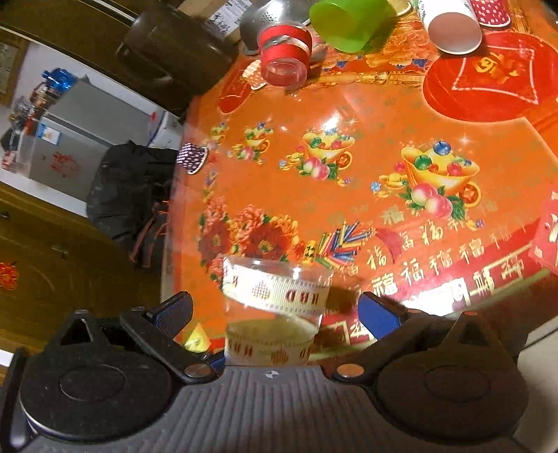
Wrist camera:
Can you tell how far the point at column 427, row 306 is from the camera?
131 mm
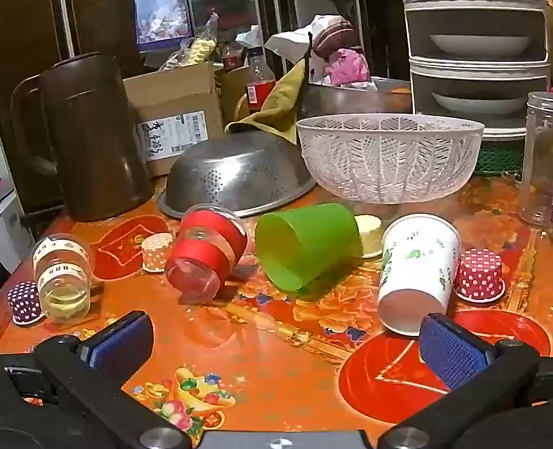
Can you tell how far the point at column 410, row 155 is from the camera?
424 mm
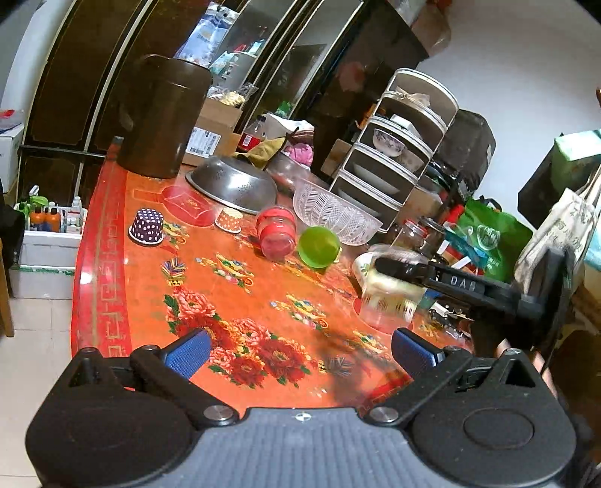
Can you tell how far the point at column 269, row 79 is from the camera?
1091 mm
